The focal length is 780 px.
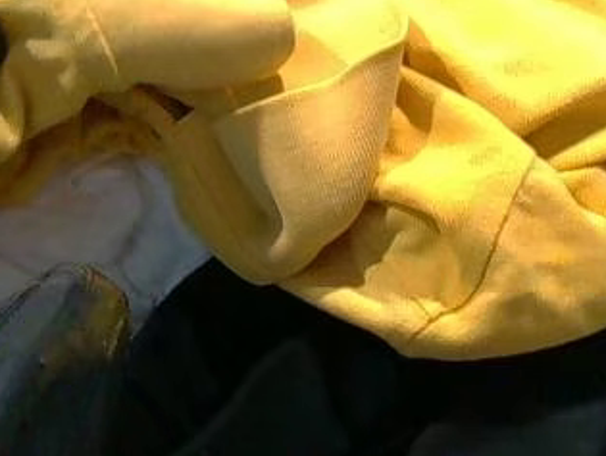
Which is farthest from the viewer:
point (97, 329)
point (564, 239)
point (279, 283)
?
point (279, 283)

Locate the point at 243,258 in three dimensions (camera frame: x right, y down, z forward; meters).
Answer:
(-0.021, 0.011, 0.276)

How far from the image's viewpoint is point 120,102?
0.267m

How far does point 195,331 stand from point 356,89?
0.109 meters

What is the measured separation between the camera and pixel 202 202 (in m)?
0.276

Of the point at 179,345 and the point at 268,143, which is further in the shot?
the point at 179,345

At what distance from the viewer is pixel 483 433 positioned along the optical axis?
10.11 inches

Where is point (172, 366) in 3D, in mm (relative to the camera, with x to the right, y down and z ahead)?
(-49, 52, 288)

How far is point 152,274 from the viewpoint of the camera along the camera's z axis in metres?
0.301

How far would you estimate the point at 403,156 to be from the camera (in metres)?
0.257

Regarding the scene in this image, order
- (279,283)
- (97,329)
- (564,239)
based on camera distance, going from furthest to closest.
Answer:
(279,283) > (564,239) > (97,329)

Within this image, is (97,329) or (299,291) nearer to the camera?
(97,329)

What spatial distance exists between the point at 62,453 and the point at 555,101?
0.216 m

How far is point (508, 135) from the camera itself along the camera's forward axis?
0.826 feet

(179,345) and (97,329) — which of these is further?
(179,345)

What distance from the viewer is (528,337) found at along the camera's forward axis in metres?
0.249

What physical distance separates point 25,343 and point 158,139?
20.8cm

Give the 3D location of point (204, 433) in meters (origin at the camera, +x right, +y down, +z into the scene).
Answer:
(-0.034, 0.071, 0.263)

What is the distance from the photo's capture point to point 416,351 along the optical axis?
255 mm

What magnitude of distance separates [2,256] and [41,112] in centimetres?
8.2

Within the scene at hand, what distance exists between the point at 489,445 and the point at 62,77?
0.177 m

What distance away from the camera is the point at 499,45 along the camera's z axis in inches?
10.62

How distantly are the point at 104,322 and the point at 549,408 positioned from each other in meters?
0.205
